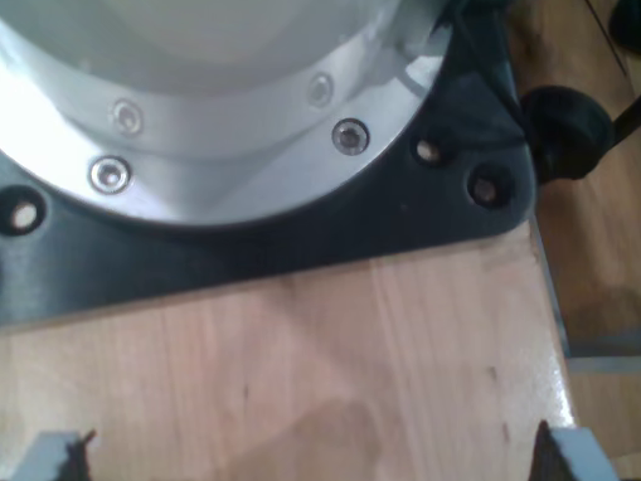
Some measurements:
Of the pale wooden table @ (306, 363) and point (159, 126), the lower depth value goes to point (159, 126).
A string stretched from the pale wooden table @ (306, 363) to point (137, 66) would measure 106 mm.
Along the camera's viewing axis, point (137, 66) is 94 mm out.
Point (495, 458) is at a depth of 187 mm.
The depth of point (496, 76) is 196 mm.
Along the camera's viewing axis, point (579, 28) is 1136 mm out.
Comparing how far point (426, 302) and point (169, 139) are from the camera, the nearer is point (169, 139).
